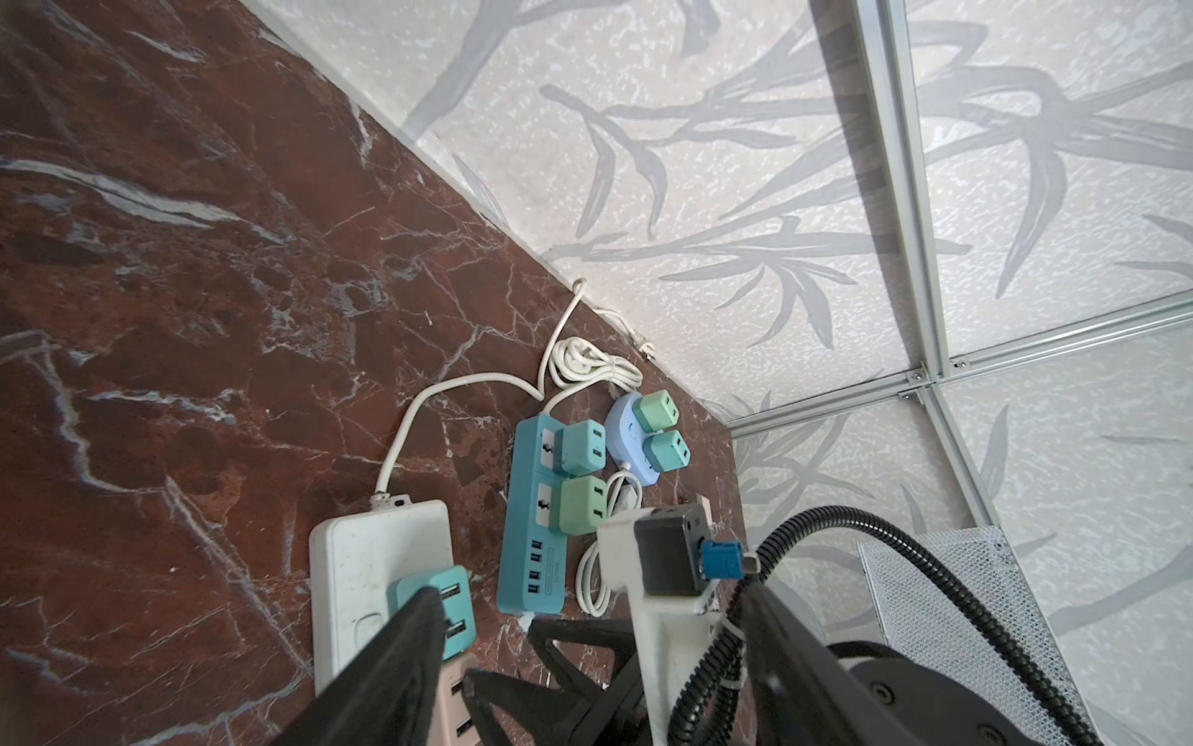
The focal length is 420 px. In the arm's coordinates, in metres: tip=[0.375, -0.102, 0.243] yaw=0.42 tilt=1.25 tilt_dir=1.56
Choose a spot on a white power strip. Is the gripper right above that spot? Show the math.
White power strip: pixel (370, 547)
Where the gripper would land: (229, 643)
Gap right in the image ≈ 0.044 m
Gap up in the image ≈ 0.046 m
Image right, in the arm's axes = (cos(yaw), sin(yaw)) = (cos(0.42), sin(0.42)) = (0.913, 0.408)
Image up, in the arm's axes = (-sin(yaw), cos(yaw)) = (-0.408, 0.913)
Move = gap right × image right + gap up × image up = 0.044 × (0.913, 0.408) + 0.046 × (-0.408, 0.913) = (0.021, 0.060) m
Target = tip + move = (0.375, -0.102) + (0.021, 0.060) = (0.396, -0.042) m
Distance to move = √(0.021² + 0.060²) = 0.064 m
Lined up (within 0.02 m)? 0.064 ≥ 0.02, so no
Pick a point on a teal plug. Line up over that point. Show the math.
Teal plug: pixel (581, 452)
Where the gripper would land: (229, 643)
Gap right in the image ≈ 0.190 m
Gap up in the image ≈ 0.140 m
Image right, in the arm's axes = (cos(yaw), sin(yaw)) = (cos(0.42), sin(0.42)) = (0.913, 0.408)
Image up, in the arm's axes = (-sin(yaw), cos(yaw)) = (-0.408, 0.913)
Move = gap right × image right + gap up × image up = 0.190 × (0.913, 0.408) + 0.140 × (-0.408, 0.913) = (0.116, 0.205) m
Target = tip + move = (0.375, -0.102) + (0.116, 0.205) = (0.491, 0.103) m
Distance to move = √(0.116² + 0.205²) = 0.236 m
Lined up to begin with (within 0.02 m)? 0.236 ≥ 0.02, so no
